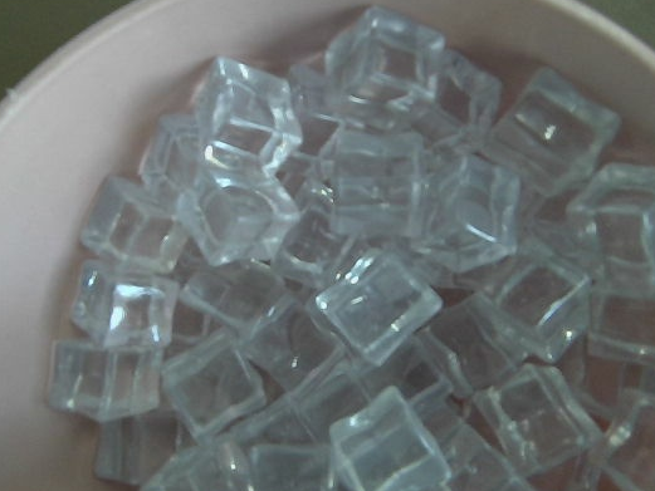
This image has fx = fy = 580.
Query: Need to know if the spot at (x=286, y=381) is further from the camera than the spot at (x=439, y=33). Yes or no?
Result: Yes.
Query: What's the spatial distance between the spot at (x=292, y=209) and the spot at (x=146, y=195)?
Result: Measured point to point, the spot at (x=292, y=209) and the spot at (x=146, y=195) are 1.7 in apart.
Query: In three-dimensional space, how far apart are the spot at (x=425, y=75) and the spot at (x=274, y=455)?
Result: distance from the spot at (x=425, y=75) to the spot at (x=274, y=455) is roughly 4.5 in
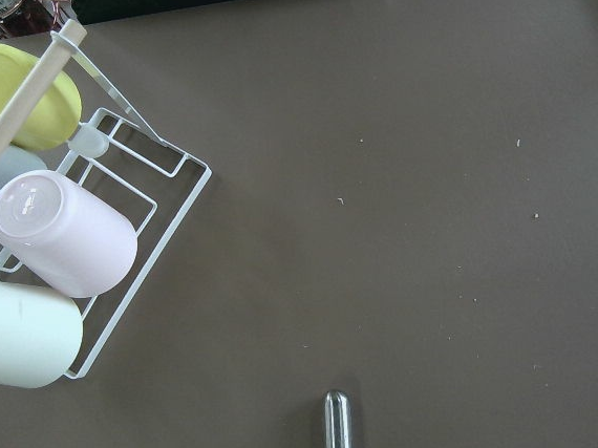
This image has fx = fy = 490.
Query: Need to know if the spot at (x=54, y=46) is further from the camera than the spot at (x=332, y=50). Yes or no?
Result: No.
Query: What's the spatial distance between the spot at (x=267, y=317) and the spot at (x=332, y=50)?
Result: Measured point to point, the spot at (x=267, y=317) and the spot at (x=332, y=50) are 10.8 in apart.
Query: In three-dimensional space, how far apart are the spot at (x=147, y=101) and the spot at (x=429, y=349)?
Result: distance from the spot at (x=147, y=101) to the spot at (x=429, y=349) is roughly 14.4 in
